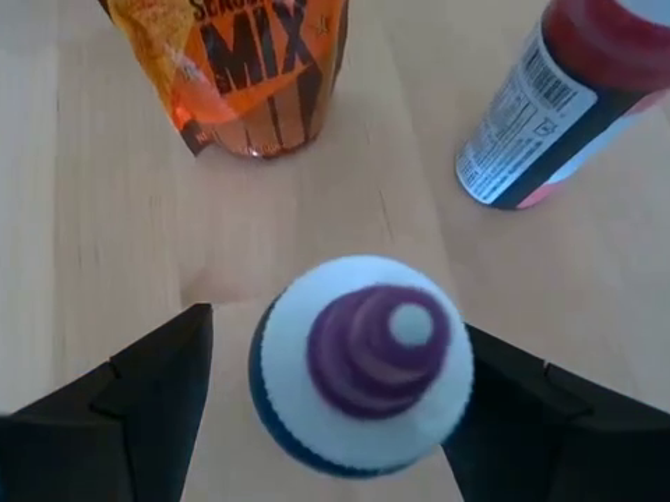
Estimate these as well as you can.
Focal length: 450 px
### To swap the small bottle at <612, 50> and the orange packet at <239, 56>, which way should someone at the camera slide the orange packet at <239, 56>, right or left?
right

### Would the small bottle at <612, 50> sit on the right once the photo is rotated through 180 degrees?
no

